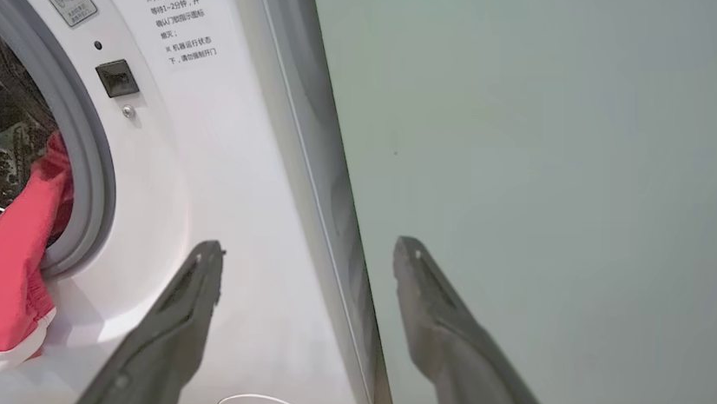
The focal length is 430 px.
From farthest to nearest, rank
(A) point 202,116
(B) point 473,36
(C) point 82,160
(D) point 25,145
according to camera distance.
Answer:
(D) point 25,145, (C) point 82,160, (A) point 202,116, (B) point 473,36

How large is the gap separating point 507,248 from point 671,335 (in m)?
0.166

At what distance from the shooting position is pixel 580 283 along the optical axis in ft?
1.078

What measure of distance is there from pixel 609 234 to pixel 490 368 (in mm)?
270

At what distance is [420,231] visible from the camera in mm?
303

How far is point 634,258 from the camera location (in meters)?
0.312

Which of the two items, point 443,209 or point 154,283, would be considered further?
point 154,283

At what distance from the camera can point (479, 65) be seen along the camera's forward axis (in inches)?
9.16

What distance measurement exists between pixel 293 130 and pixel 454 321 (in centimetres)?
20.4

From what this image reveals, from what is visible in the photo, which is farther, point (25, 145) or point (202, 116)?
point (25, 145)

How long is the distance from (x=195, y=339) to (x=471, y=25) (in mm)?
203

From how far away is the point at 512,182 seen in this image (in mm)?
277

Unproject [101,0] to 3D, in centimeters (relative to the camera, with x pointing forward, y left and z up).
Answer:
(22.3, 14.8, 11.7)

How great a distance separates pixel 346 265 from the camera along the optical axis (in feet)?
1.152

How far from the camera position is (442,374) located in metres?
0.078

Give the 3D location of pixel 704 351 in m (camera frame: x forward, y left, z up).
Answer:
(0.371, -0.277, -0.120)

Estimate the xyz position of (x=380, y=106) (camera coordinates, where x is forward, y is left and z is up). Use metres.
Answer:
(0.248, -0.013, 0.055)

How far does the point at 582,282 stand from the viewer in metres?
0.327

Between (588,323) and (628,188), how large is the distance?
0.420ft

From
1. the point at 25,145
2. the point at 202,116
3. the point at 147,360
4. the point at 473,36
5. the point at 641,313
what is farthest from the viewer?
the point at 25,145

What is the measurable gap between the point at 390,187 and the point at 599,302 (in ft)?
0.618

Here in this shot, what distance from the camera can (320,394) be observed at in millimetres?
433

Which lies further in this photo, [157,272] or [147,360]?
[157,272]
